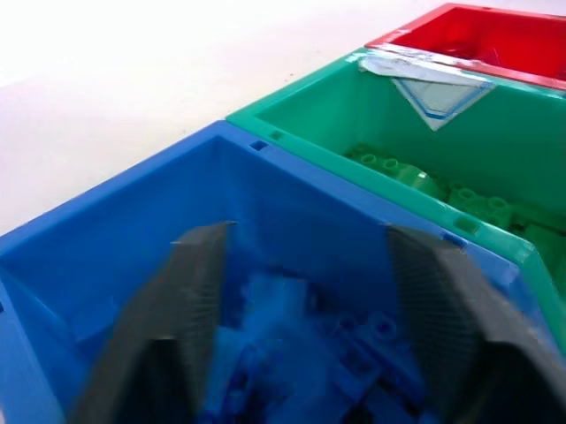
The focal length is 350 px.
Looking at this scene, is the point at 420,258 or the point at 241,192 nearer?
the point at 420,258

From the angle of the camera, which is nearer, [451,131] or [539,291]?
[539,291]

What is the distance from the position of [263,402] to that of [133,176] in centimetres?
10.7

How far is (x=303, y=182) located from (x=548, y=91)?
0.509ft

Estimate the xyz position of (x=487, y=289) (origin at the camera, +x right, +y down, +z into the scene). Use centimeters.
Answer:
(4.1, 1.5, 6.9)

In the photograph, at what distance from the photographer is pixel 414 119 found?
9.43 inches

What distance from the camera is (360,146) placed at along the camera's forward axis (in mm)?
272

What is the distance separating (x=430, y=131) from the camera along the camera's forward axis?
0.773 ft

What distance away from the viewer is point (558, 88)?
18.9cm

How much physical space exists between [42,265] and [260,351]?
0.094 meters

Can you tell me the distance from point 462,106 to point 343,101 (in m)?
0.075

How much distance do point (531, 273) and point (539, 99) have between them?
0.134 meters

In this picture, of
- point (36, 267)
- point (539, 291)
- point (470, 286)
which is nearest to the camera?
point (470, 286)

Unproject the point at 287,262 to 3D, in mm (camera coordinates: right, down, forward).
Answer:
(3, 26, 183)

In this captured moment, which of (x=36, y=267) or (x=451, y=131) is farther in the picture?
(x=451, y=131)

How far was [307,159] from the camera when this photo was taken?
151 millimetres

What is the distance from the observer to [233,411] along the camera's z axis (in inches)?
5.30

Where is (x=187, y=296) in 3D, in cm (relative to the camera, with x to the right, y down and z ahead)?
(-1.8, 1.6, 6.6)

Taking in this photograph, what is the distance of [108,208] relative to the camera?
0.471 ft

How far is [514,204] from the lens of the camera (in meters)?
0.222

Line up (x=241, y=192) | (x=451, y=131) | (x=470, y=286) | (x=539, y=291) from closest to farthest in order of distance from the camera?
(x=470, y=286) → (x=539, y=291) → (x=241, y=192) → (x=451, y=131)

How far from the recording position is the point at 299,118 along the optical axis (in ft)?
0.699

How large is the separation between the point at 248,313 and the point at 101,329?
2.47 inches
